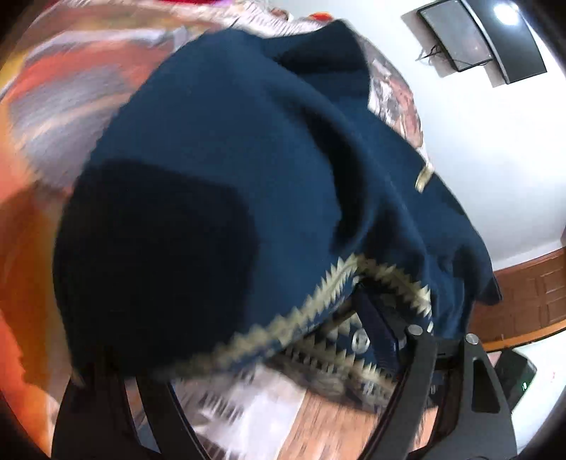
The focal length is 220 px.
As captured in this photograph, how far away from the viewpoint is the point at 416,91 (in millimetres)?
912

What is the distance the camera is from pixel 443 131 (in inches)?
39.19

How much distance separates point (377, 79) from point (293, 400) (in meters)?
0.54

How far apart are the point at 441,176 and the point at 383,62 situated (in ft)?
3.94

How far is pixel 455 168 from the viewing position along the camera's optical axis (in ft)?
3.67

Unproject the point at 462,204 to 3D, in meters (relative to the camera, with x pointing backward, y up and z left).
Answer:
(-1.268, 0.178, -1.394)

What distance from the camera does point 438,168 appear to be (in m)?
1.19

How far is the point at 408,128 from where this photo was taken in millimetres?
418

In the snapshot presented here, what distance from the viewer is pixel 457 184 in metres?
1.19

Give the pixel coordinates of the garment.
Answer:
[247, 141]

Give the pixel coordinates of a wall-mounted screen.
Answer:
(460, 35)

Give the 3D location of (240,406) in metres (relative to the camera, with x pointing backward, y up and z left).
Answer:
(-0.105, -0.118, 0.029)

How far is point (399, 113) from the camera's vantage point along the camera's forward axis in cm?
38.3

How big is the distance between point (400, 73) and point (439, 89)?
0.836 feet

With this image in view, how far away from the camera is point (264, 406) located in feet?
0.37
